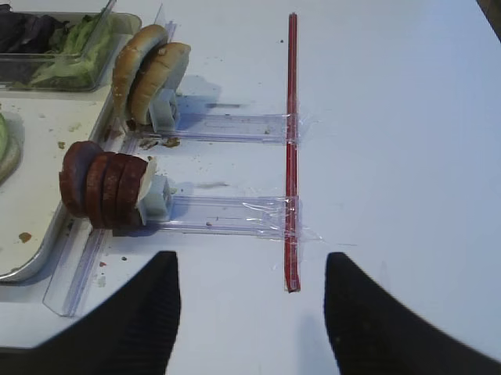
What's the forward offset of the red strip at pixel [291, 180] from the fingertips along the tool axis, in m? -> It's 0.238 meters.
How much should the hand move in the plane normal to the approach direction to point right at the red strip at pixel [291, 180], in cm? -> It's 3.9 centimeters to the right and 6.4 centimeters down in the gripper's frame.
